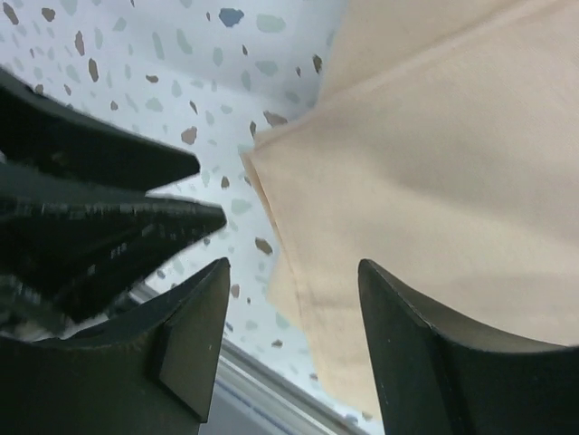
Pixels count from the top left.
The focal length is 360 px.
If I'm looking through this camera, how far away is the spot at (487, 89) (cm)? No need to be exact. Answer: Seen from the camera, the spot at (487, 89) lies at a depth of 15 cm.
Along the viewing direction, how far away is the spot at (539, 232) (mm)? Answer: The distance between the lens and the spot at (539, 232) is 169 mm.
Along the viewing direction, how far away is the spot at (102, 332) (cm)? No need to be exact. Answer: The estimated depth of the spot at (102, 332) from the camera is 7 cm.
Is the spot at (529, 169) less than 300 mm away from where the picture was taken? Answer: Yes.
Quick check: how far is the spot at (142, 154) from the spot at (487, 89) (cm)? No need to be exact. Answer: The distance from the spot at (142, 154) to the spot at (487, 89) is 17 cm.
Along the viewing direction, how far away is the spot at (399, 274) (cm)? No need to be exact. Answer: The spot at (399, 274) lies at roughly 20 cm from the camera.
